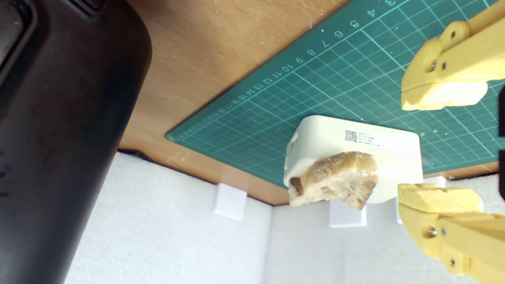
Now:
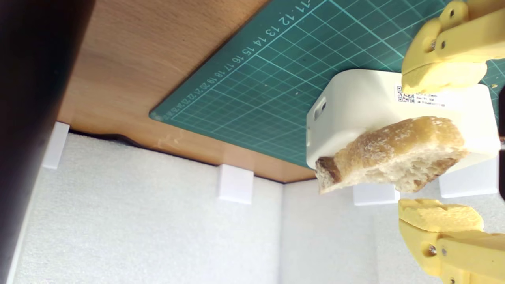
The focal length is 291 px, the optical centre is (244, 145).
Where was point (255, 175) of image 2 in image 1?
[248, 195]
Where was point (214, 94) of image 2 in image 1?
[217, 124]
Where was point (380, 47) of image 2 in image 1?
[332, 102]
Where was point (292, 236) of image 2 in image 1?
[276, 253]
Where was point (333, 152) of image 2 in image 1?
[300, 174]
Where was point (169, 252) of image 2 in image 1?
[167, 254]
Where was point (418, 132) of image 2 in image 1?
[345, 160]
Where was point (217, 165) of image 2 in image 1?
[216, 183]
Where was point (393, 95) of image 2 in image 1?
[342, 135]
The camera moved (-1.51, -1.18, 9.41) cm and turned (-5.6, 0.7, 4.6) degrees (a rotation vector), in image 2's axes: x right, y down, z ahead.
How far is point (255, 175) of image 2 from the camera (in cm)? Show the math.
In image 1: (248, 195)
Lens distortion: small
Without the rotation = (248, 195) rotated by (5.6, -0.7, -4.6) degrees = (247, 166)
Disparity in y = 166 - 175 = -9 px, too small to triangulate
Estimated depth ≈ 62.0 cm
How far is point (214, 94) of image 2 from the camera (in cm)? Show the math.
In image 1: (217, 124)
Lens distortion: small
Without the rotation = (217, 124) rotated by (5.6, -0.7, -4.6) degrees = (210, 98)
Disparity in x = 210 - 214 = -4 px, too small to triangulate
Estimated depth ≈ 30.7 cm
